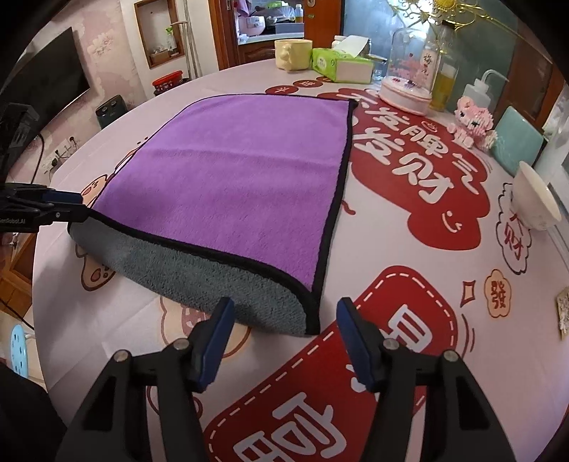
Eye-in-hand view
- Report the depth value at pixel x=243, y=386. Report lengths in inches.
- ~4.6in
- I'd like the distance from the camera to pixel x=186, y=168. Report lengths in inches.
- ~8.4in
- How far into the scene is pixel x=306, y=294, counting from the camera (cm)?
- ~12.5cm
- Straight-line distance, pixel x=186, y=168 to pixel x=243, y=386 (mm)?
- ~218mm
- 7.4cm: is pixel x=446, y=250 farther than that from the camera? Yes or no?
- yes
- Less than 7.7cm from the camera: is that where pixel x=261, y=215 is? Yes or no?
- no
